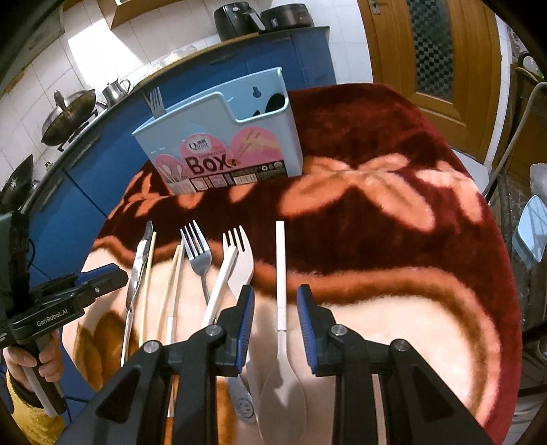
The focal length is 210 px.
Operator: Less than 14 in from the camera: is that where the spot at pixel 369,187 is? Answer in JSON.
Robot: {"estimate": true}
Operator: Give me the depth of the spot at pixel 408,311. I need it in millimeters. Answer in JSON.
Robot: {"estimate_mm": 108}
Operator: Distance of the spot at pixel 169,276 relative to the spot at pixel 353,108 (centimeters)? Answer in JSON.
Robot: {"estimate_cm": 34.5}
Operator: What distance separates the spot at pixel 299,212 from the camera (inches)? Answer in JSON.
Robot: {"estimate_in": 7.1}
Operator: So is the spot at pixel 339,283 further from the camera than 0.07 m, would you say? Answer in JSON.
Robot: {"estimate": true}
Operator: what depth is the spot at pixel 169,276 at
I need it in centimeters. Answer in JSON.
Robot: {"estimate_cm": 18.1}
